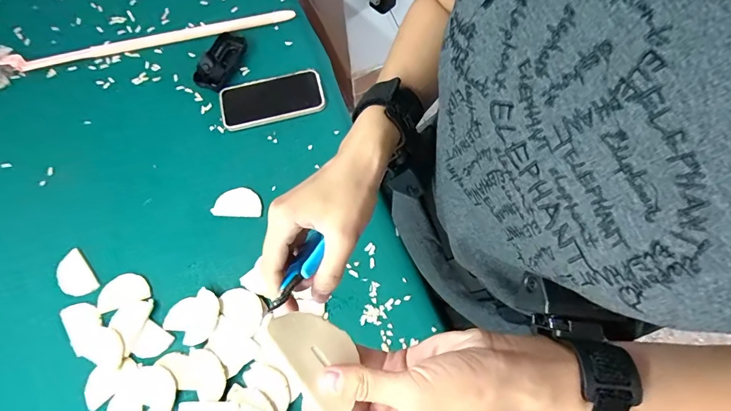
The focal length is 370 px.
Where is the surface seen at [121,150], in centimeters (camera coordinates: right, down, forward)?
(-38.6, -8.6, 57.8)

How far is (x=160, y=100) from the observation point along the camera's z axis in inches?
23.87

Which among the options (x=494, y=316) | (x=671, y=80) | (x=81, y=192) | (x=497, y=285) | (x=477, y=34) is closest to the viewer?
(x=671, y=80)

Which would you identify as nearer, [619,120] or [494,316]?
[619,120]

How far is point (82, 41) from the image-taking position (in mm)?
647

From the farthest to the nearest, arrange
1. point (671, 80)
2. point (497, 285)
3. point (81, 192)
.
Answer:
1. point (81, 192)
2. point (497, 285)
3. point (671, 80)

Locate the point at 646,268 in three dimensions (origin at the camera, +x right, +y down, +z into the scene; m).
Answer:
(0.123, 0.028, 0.160)

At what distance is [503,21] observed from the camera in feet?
0.606

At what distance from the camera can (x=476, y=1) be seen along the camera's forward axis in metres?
0.197

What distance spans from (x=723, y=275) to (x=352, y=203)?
18.8cm

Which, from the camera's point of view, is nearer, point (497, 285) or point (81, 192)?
point (497, 285)

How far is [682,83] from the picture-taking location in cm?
13.6

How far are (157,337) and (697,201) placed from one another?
0.554 m

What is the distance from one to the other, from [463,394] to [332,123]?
459 mm

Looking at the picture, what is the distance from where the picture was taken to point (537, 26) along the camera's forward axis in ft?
0.566

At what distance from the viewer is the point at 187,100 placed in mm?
604

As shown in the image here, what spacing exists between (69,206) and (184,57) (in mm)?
300

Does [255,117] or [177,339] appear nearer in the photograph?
[177,339]

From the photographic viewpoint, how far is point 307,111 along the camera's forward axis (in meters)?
0.586

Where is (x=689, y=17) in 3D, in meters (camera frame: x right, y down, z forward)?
(0.114, -0.066, 0.129)

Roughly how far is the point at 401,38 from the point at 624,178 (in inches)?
8.82

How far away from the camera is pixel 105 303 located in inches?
19.64

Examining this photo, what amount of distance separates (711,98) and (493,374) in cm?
15.9
